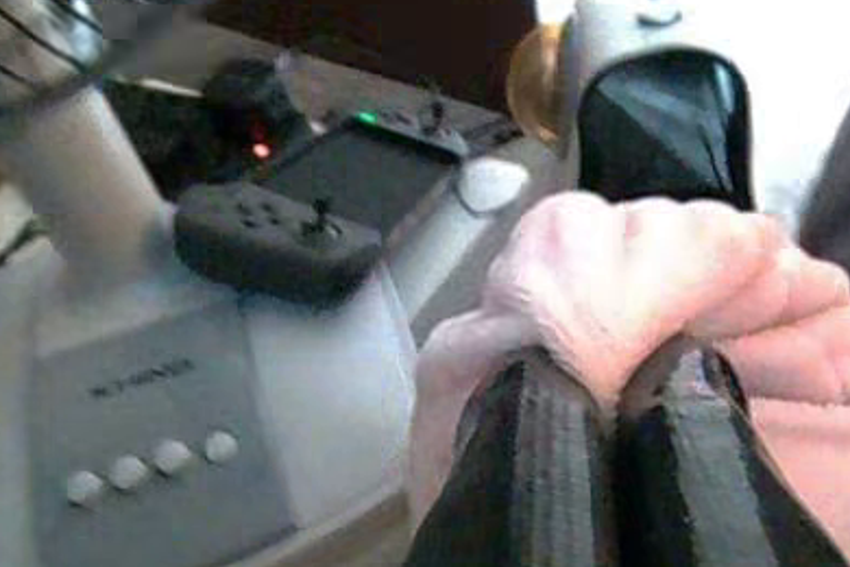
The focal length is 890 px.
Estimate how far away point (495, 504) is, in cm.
6.5
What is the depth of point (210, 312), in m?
0.416
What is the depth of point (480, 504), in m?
0.066
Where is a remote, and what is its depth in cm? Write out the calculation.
Position in the image: (271, 238)
Endpoints: (172, 215), (369, 273)
Span in the image = sqrt((369 - 172)^2 + (273 - 215)^2) = 205 px
Actual span ≈ 9.4 cm
Distance = focal length * actual span / span in the image = 890 * 9.4 / 205 = 40.8 cm
